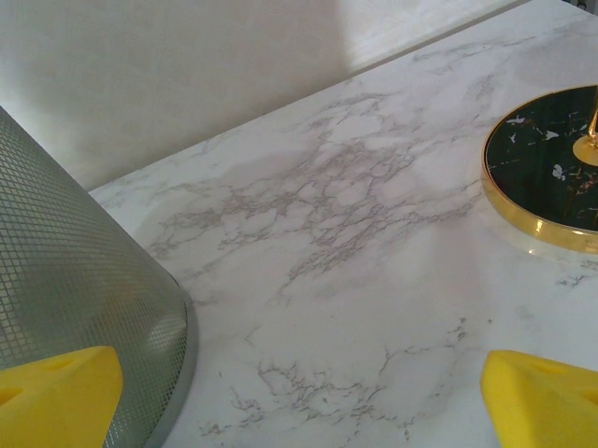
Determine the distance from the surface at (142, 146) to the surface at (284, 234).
28.4 centimetres
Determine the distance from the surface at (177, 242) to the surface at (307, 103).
23.7 centimetres
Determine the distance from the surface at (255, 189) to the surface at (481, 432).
28.9 centimetres
